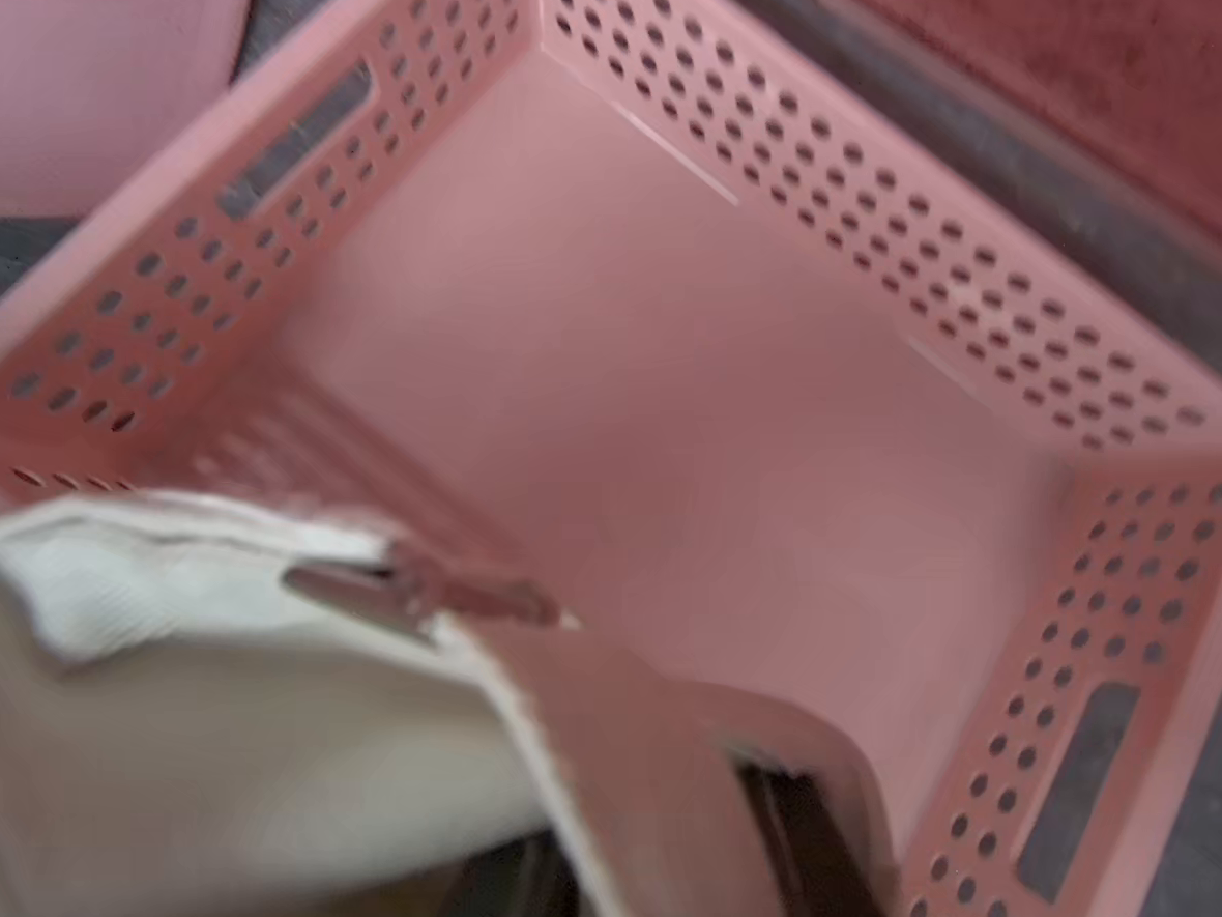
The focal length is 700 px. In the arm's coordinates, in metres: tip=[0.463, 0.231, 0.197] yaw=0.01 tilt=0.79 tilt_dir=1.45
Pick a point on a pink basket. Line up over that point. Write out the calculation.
Pink basket: pixel (609, 307)
Going straight down, the gripper lands at: (591, 660)
Error right in the image ≈ 0.002 m
Error up in the image ≈ 0.130 m
Image right, in the arm's axes = (cos(yaw), sin(yaw)) = (cos(0.01), sin(0.01)) = (1.000, 0.010)
Image up, in the arm's axes = (-sin(yaw), cos(yaw)) = (-0.010, 1.000)
Move = error right · image right + error up · image up = 0.002 · (1.000, 0.010) + 0.130 · (-0.010, 1.000) = (0.001, 0.130) m
New position = tip + move = (0.463, 0.231) + (0.001, 0.130) = (0.464, 0.361) m
Distance to move = √(0.001² + 0.130²) = 0.130 m
Lined up already (within 0.02 m)? 0.130 ≥ 0.02, so no
